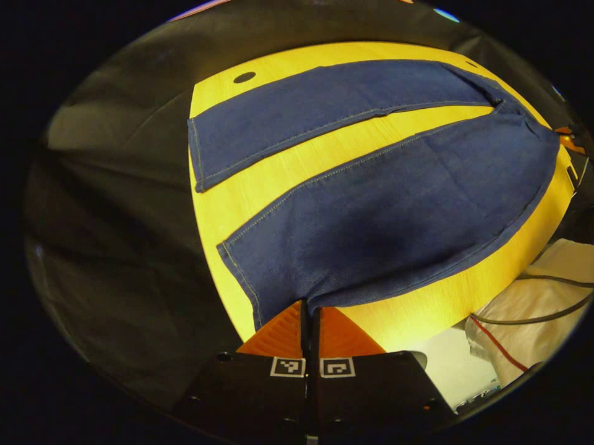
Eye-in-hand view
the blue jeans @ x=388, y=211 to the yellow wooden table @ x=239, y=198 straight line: 16.6 cm
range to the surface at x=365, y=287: 16.7 cm
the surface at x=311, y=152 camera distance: 22.0 cm
